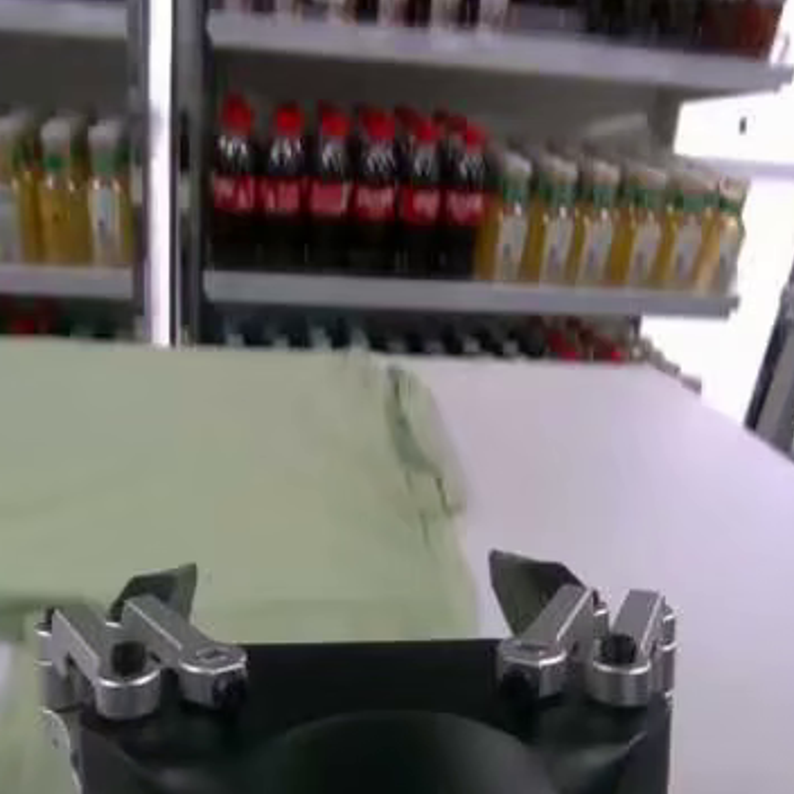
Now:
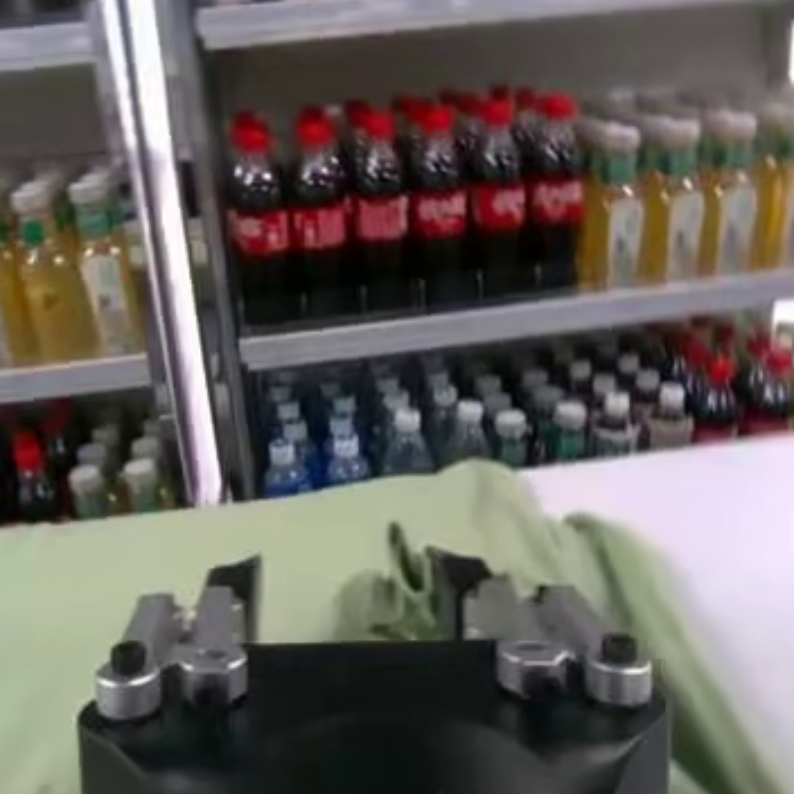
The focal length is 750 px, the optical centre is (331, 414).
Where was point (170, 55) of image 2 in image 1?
[182, 42]
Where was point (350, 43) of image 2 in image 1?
[329, 55]
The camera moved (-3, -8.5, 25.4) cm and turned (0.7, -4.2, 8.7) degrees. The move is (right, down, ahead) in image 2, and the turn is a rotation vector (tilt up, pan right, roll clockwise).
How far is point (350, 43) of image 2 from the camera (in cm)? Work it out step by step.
In image 1: (329, 55)
Lens distortion: small
Without the rotation = (329, 55) rotated by (-0.7, 4.2, -8.7) degrees = (330, 66)
Disparity in y = 66 - 43 = 23 px
Pixels from centre = 66 - 414 = -348 px
Depth = (focal length * move down - pixels from centre * move ahead) / disparity = (750 * (-8.5) - (-348) * 25.4) / 23 = (-6375 - (-8839.2)) / 23 = 2464.2 / 23 = 107.1 cm
